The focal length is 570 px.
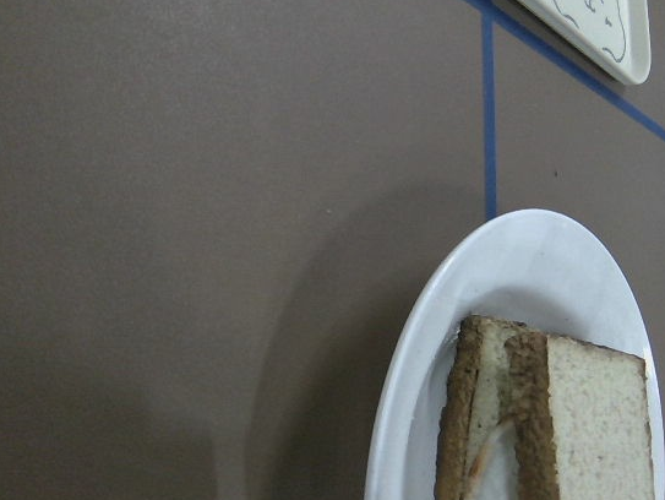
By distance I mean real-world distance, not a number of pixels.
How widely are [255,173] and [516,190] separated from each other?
16.3cm

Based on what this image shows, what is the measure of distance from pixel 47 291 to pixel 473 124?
204 mm

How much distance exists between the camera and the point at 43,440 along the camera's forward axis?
0.446 ft

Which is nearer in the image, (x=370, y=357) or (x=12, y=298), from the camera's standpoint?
(x=12, y=298)

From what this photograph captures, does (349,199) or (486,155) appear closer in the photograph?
(349,199)

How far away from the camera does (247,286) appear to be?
179 mm

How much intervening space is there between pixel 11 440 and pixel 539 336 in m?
0.17

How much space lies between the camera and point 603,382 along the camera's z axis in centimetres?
23.1

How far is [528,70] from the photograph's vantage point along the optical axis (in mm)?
318

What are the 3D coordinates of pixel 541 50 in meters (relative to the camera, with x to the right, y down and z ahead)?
(0.122, -0.116, 0.331)

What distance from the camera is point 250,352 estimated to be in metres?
0.18

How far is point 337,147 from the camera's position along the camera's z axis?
0.21 metres

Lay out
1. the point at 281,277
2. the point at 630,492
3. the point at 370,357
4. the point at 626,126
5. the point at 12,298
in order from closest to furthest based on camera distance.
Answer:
1. the point at 12,298
2. the point at 281,277
3. the point at 370,357
4. the point at 630,492
5. the point at 626,126

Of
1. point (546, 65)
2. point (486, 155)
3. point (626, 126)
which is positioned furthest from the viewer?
point (626, 126)

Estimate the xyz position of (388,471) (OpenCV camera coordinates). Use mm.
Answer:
(16, 65, 165)

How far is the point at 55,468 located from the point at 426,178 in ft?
0.57

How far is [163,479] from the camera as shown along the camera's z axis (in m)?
0.15

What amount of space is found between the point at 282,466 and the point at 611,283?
0.19 meters

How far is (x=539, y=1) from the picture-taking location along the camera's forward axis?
1.015 ft

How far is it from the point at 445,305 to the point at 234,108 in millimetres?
96

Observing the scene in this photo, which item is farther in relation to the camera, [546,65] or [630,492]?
[546,65]

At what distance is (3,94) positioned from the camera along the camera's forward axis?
139mm

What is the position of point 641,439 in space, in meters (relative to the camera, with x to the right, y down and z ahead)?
(0.139, 0.085, 0.250)
